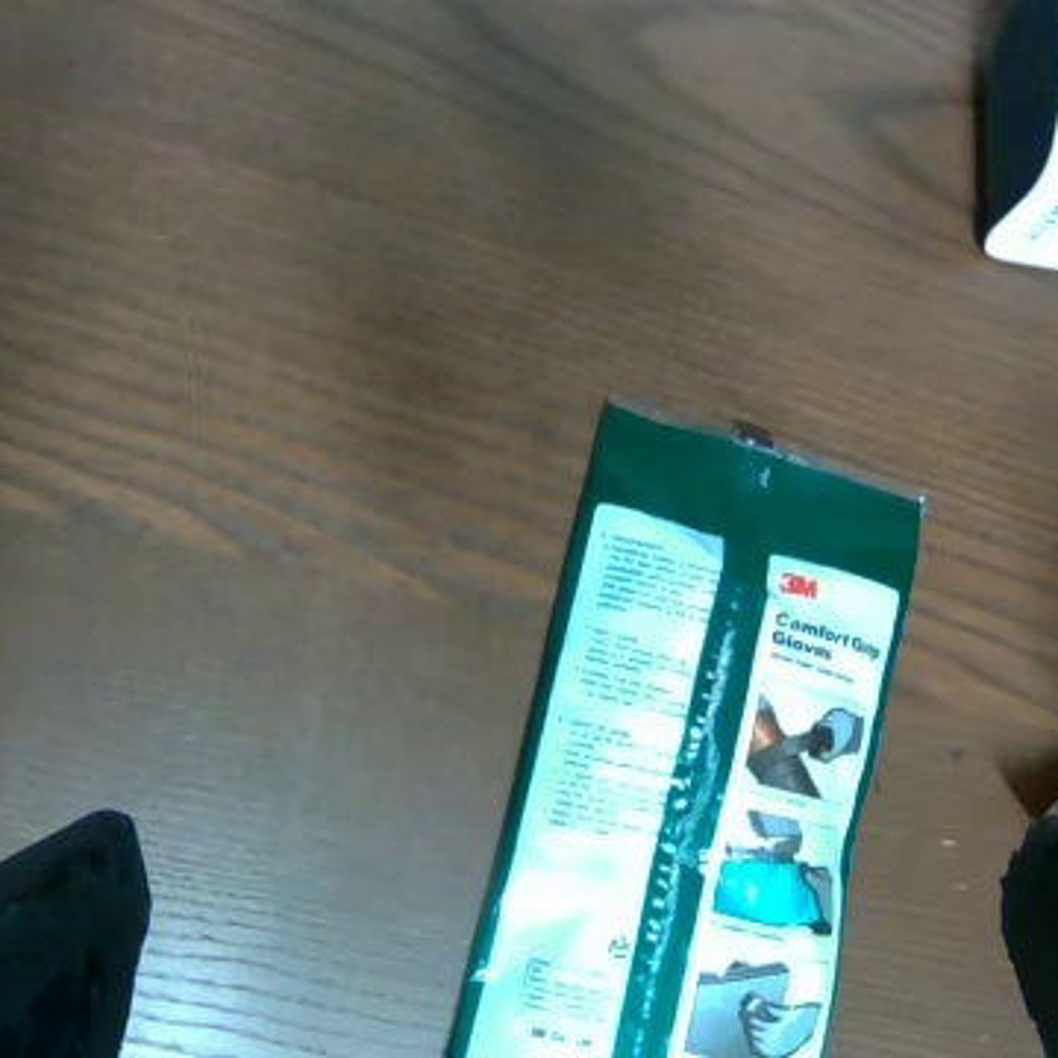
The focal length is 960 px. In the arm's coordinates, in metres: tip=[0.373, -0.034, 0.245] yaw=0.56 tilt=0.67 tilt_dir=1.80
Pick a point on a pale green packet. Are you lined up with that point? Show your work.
Pale green packet: at (695, 774)
Where the gripper would land, going straight down: (386, 740)
Error right in the image ~ 0.112 m
Error up in the image ~ -0.012 m
Image right, in the arm's axes = (cos(yaw), sin(yaw)) = (cos(0.56), sin(0.56)) = (0.847, 0.531)
Image up, in the arm's axes = (-sin(yaw), cos(yaw)) = (-0.531, 0.847)
Move = error right * image right + error up * image up = 0.112 * (0.847, 0.531) + (-0.012) * (-0.531, 0.847) = (0.101, 0.049) m
Target = tip + move = (0.373, -0.034) + (0.101, 0.049) = (0.474, 0.015) m
Length of the move = sqrt(0.101**2 + 0.049**2) = 0.112 m
Lined up (within 0.02 m)? 0.112 >= 0.02, so no
